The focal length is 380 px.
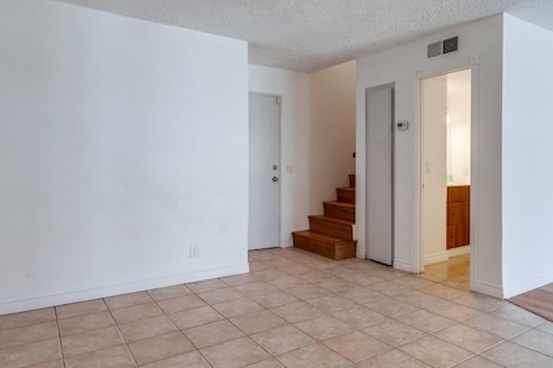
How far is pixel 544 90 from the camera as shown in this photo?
368 cm

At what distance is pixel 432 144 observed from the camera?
451 centimetres

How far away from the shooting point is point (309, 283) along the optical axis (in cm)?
406

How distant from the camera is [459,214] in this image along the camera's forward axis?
16.8ft

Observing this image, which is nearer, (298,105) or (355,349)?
(355,349)

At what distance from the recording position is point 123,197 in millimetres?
3821

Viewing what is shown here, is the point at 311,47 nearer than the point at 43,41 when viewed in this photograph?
No

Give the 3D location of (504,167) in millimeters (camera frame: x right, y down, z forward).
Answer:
(2118, -153, 3397)

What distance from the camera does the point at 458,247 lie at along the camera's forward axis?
517 centimetres

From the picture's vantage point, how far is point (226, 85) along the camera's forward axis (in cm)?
431

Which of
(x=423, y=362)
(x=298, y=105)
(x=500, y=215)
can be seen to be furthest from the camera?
(x=298, y=105)

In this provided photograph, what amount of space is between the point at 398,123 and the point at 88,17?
11.1 feet

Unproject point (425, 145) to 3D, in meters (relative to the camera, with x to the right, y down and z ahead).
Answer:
(1.78, -0.46, 4.41)

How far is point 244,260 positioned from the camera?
4518mm

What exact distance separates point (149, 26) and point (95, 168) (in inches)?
58.8

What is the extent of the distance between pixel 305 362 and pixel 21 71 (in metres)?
3.23

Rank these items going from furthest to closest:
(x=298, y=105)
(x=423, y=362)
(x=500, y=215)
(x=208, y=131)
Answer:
1. (x=298, y=105)
2. (x=208, y=131)
3. (x=500, y=215)
4. (x=423, y=362)

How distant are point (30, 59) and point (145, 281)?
7.36 feet

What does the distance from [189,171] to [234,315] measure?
1.60 meters

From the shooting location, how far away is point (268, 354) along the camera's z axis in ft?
8.51

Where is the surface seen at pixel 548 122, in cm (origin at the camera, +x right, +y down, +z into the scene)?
(282, -64, 373)

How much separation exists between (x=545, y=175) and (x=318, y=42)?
2821mm

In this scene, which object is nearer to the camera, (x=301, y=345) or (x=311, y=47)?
(x=301, y=345)
